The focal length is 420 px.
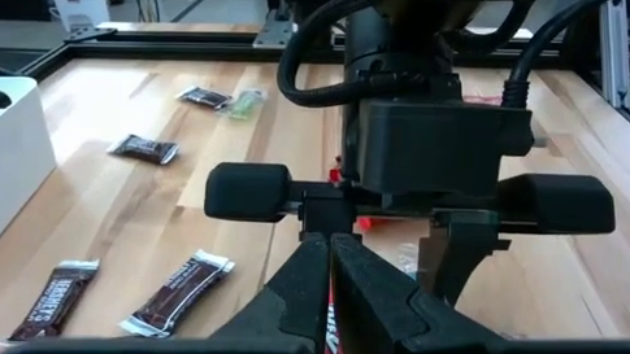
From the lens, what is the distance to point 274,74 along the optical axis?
570mm

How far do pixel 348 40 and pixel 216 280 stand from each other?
174 mm

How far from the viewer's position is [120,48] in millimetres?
613

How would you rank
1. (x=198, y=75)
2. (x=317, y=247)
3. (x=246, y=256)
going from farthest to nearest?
1. (x=198, y=75)
2. (x=246, y=256)
3. (x=317, y=247)

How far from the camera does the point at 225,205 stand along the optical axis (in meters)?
0.193

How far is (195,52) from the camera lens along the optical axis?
61.1cm

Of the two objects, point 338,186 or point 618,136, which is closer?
point 338,186

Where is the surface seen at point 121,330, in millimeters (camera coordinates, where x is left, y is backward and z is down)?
(120, -252, 95)

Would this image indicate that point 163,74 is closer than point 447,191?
No

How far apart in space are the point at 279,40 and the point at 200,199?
1.119 feet

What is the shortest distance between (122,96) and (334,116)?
0.872 ft

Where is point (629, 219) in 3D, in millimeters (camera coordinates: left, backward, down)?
(-248, -345, 34)

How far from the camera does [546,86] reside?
21.69 inches

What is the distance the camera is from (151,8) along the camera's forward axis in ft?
3.543

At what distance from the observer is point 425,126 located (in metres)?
0.144

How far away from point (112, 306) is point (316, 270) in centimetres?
23.6

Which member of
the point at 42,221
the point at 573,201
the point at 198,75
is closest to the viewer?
the point at 573,201

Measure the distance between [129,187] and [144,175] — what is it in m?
0.020

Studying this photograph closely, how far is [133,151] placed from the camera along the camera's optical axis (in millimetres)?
402

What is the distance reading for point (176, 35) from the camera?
64.3 cm

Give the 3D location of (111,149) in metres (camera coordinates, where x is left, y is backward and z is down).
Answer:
(0.207, -0.414, -0.028)

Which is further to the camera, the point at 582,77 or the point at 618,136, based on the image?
the point at 582,77

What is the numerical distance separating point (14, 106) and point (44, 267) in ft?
0.439
